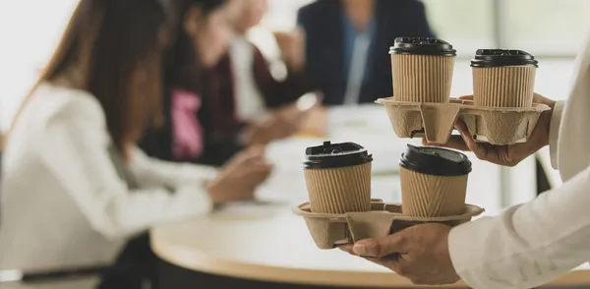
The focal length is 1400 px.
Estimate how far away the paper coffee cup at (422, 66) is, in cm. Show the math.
Edges: (389, 53), (456, 53)
True span ≈ 8.3 cm
Span in the image = 456 - 389 = 67 px
Distance = focal length * true span / span in the image = 1400 * 8.3 / 67 = 173.4 cm
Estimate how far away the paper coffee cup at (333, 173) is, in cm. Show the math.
Edges: (337, 143), (337, 214)
True span ≈ 8.9 cm
Span in the image = 214 - 143 = 71 px
Distance = focal length * true span / span in the image = 1400 * 8.9 / 71 = 175.5 cm
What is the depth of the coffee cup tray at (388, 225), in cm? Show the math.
Edges: (303, 219), (484, 209)
True span ≈ 22.5 cm
Span in the image = sqrt((484 - 303)^2 + (219 - 209)^2) = 181 px
Distance = focal length * true span / span in the image = 1400 * 22.5 / 181 = 174.0 cm
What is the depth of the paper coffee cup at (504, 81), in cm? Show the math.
Edges: (470, 65), (537, 65)
True span ≈ 8.3 cm
Span in the image = 537 - 470 = 67 px
Distance = focal length * true span / span in the image = 1400 * 8.3 / 67 = 173.4 cm
